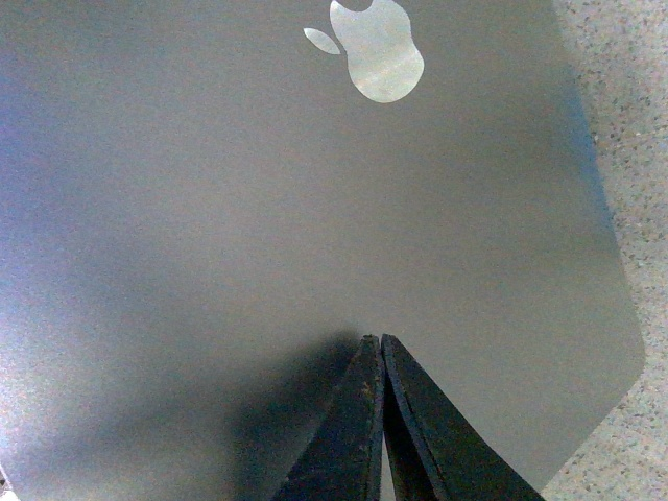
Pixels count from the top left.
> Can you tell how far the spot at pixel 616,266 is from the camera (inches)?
8 inches.
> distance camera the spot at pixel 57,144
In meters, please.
0.07 meters.
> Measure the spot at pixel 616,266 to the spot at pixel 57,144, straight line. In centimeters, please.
22 centimeters.
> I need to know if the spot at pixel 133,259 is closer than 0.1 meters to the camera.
Yep.
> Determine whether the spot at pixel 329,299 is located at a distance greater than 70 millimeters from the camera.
Yep.
